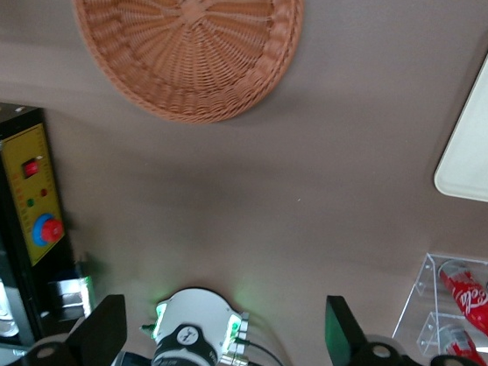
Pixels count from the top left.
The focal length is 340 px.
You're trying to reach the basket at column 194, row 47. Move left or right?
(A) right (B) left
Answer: (B) left
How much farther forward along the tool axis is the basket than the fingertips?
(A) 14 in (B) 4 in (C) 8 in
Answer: (A) 14 in
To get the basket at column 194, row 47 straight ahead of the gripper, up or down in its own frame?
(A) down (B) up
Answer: (B) up
